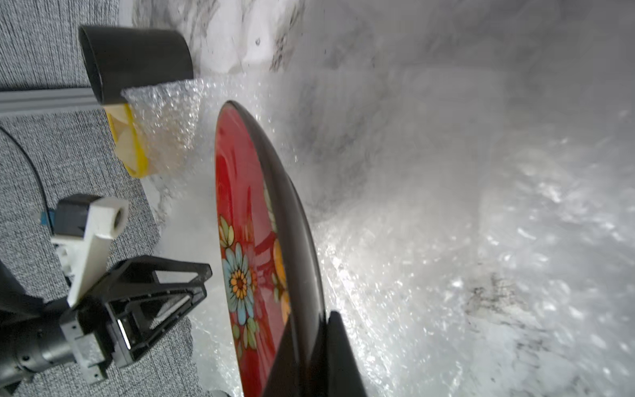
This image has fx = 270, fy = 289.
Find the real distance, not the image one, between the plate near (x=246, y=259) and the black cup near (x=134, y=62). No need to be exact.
27 centimeters
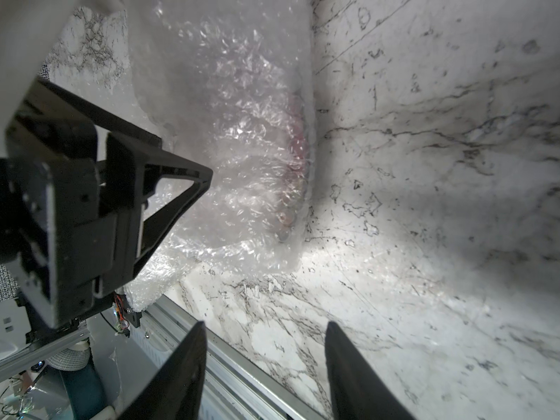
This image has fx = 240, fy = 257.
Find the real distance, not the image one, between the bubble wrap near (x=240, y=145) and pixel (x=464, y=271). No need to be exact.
14 centimeters
